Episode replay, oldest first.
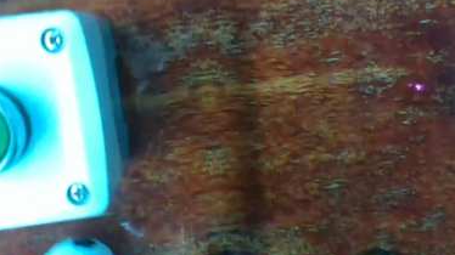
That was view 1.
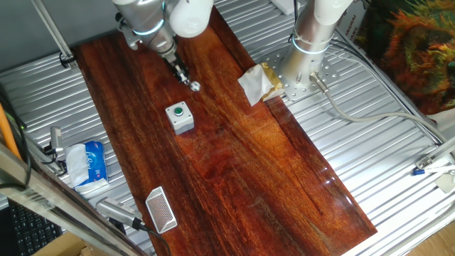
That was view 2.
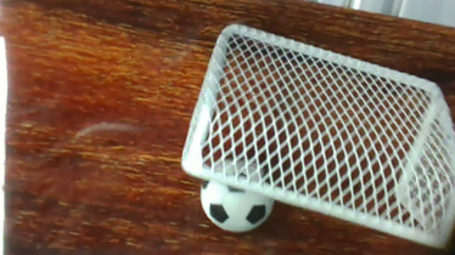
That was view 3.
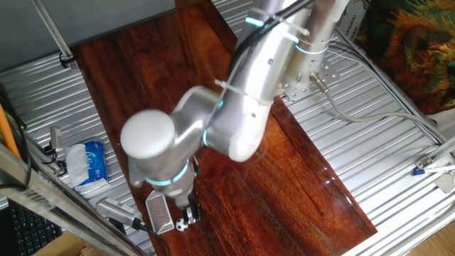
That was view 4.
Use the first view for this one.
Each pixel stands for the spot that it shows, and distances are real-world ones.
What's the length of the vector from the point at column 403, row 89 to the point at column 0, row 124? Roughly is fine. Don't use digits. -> eighteen centimetres
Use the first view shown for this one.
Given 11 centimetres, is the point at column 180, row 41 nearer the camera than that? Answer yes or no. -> no
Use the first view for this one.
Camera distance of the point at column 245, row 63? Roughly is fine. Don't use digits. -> twenty-six centimetres
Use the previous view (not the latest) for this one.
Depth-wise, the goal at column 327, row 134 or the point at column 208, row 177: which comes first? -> the point at column 208, row 177
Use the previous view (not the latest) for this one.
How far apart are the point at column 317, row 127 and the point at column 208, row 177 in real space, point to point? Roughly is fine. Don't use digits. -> eight centimetres
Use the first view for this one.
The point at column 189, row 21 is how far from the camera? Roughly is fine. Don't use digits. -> twenty-five centimetres
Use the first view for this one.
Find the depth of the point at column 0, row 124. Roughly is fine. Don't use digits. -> seventeen centimetres
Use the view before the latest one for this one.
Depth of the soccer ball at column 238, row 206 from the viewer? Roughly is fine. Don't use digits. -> twenty-five centimetres
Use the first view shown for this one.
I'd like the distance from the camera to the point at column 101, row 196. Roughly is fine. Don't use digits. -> nineteen centimetres
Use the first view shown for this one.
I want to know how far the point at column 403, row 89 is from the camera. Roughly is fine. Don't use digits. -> twenty-six centimetres
